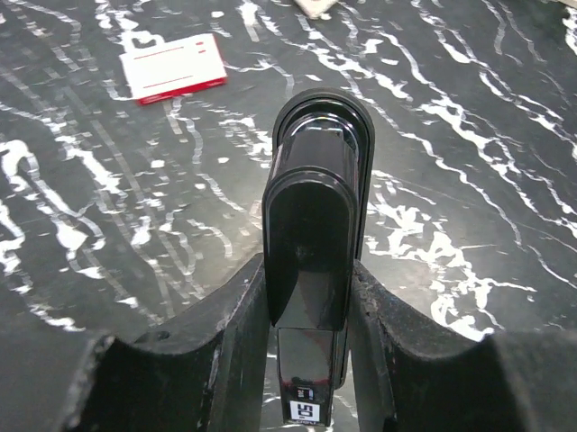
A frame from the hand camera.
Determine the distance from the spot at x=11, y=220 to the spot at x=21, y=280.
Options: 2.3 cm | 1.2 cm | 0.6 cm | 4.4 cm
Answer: 4.4 cm
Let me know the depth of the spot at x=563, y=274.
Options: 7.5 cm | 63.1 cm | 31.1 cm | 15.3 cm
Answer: 31.1 cm
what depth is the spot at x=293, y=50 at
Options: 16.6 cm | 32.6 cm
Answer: 32.6 cm
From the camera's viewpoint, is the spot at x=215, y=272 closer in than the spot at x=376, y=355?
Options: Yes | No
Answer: No
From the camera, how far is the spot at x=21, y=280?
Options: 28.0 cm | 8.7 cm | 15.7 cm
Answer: 28.0 cm
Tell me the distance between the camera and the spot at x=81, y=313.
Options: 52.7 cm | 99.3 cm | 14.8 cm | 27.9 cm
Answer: 27.9 cm
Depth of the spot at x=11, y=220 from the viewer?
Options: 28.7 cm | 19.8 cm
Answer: 28.7 cm
